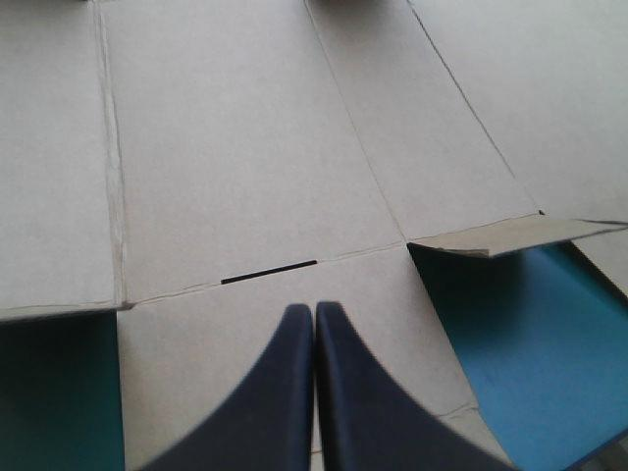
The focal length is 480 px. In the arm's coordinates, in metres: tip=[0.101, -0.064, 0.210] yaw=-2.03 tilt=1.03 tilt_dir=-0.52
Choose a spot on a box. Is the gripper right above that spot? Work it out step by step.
Box: at (245, 147)
Spot straight below the gripper: (288, 465)
Gap right in the image ≈ -0.033 m
Gap up in the image ≈ 0.217 m
Image right, in the arm's axes = (cos(yaw), sin(yaw)) = (cos(-2.03), sin(-2.03)) = (-0.443, -0.896)
Image up, in the arm's axes = (-sin(yaw), cos(yaw)) = (0.896, -0.443)
Move = gap right × image right + gap up × image up = -0.033 × (-0.443, -0.896) + 0.217 × (0.896, -0.443) = (0.209, -0.067) m
Target = tip + move = (0.101, -0.064) + (0.209, -0.067) = (0.310, -0.131) m
Distance to move = √(0.209² + (-0.067)²) = 0.219 m
Lined up (within 0.02 m)? 0.219 ≥ 0.02, so no
